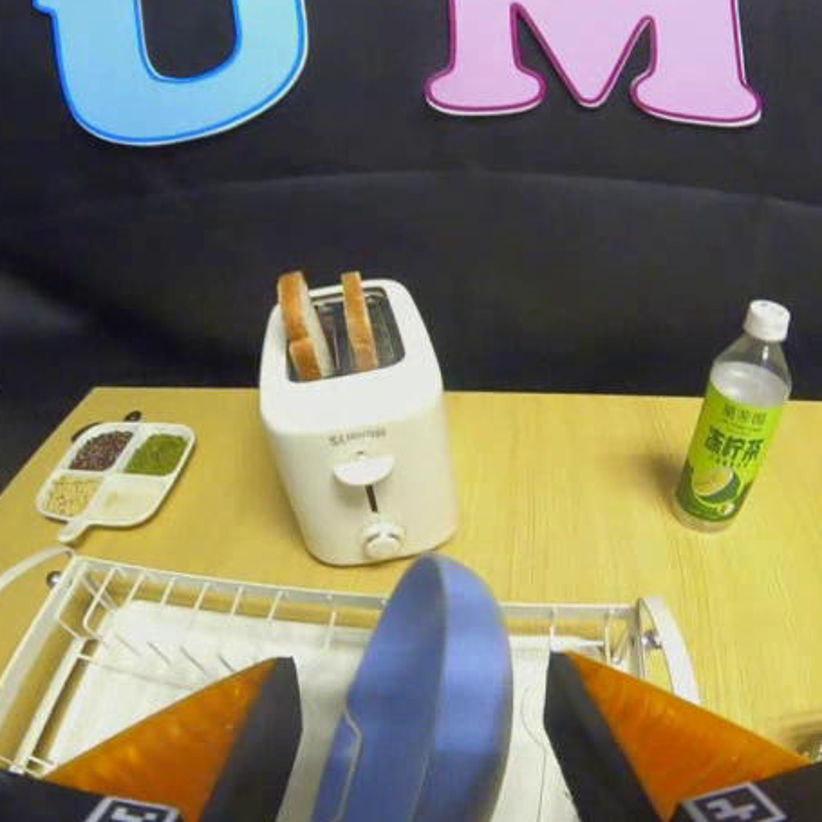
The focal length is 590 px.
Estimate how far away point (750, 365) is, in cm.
35.3
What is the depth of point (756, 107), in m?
0.436
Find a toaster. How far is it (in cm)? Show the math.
Pixel: (354, 425)
Edges: (272, 449), (441, 404)
Apparent span = sqrt((441 - 272)^2 + (449 - 404)^2) = 175 px
Actual span: about 10.9 cm
Depth = focal length * actual span / apparent span = 590 * 10.9 / 175 = 36.7 cm
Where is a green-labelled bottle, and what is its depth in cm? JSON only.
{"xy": [747, 389], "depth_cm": 35.7}
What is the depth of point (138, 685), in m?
0.347
